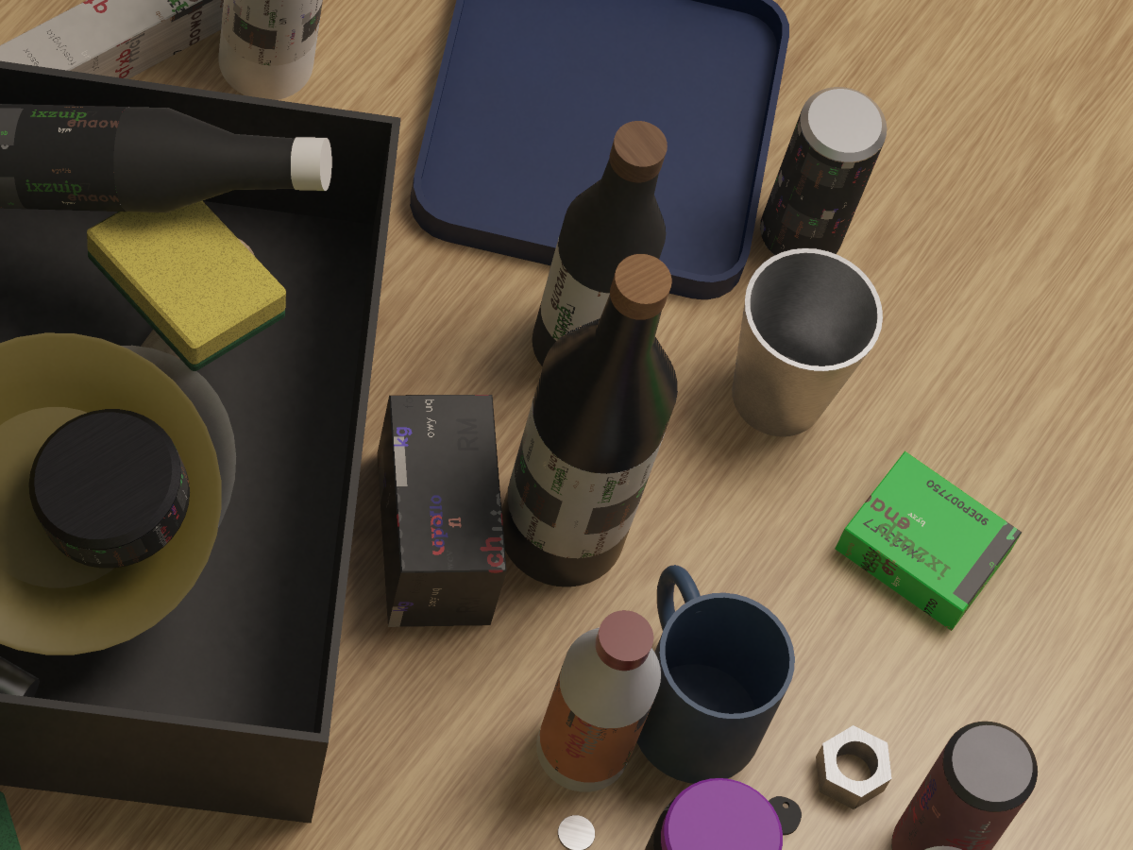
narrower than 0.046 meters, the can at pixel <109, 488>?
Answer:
no
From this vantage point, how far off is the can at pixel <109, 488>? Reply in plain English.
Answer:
The distance from the camera to the can at pixel <109, 488> comes out to 1.91 meters.
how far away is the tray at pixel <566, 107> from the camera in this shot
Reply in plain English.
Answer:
Relative to the camera, the tray at pixel <566, 107> sits at a depth of 2.21 meters.
